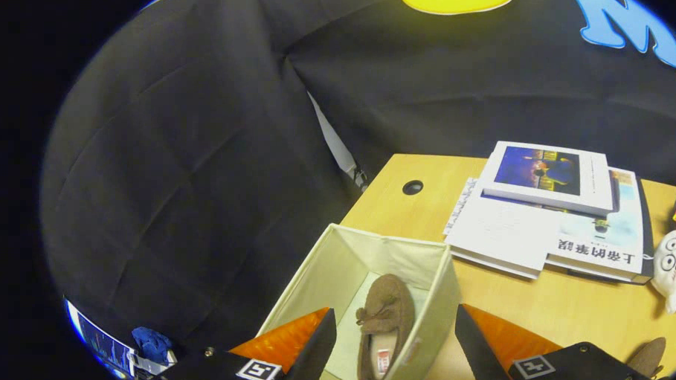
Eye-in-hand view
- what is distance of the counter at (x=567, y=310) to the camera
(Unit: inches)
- 7.7 inches
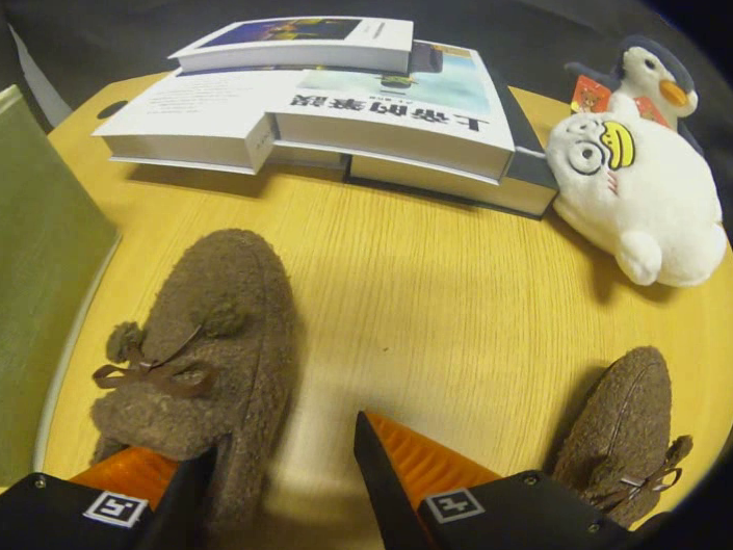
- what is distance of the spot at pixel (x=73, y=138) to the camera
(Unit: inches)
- 13.9 inches
